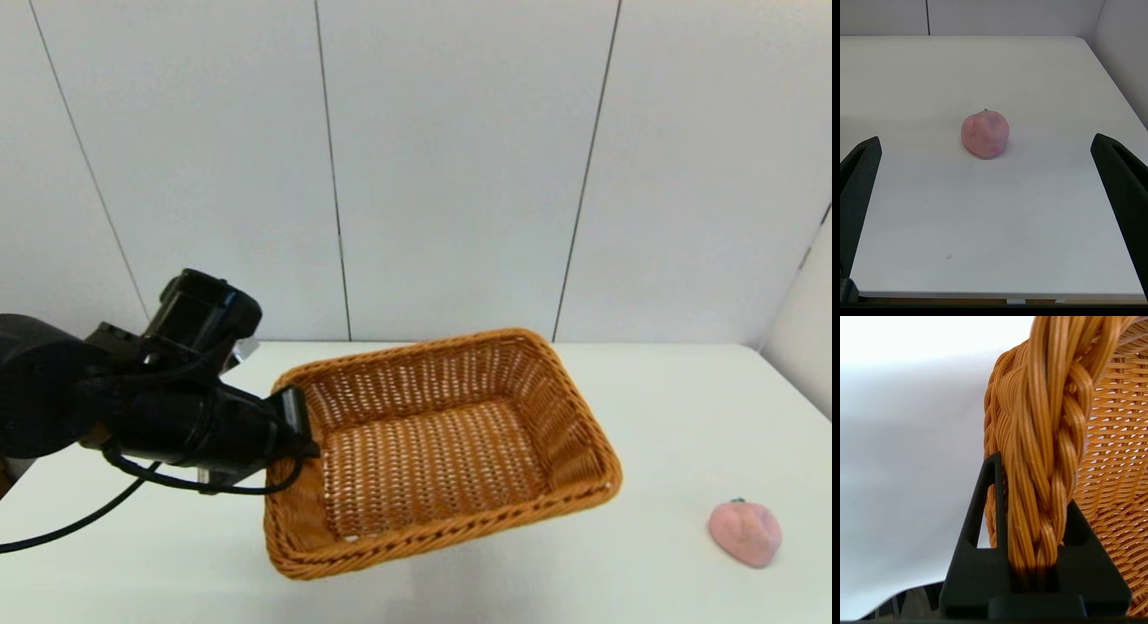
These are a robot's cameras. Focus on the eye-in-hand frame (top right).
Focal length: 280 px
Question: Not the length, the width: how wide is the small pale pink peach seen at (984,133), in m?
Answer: 0.065m

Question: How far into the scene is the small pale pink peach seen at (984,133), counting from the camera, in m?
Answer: 0.364m

